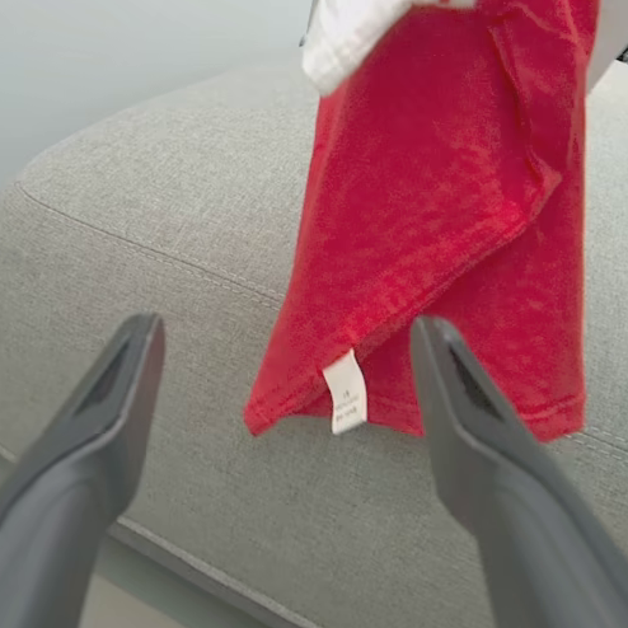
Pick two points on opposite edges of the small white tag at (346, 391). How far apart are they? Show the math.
Physical span ≈ 3.3 cm
Opposite edges: (341, 357), (352, 428)
Apparent span = √((352 - 341)² + (428 - 357)²) = 72 px
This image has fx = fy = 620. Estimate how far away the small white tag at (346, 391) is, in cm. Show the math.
Depth = focal length × physical span / apparent span = 620 × 3.3 / 72 = 28.4 cm
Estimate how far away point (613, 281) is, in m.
0.38
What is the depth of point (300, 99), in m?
0.54
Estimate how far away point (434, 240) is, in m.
0.25
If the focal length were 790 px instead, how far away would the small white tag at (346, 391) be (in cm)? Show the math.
Depth = focal length × physical span / apparent span = 790 × 3.3 / 72 = 36.2 cm
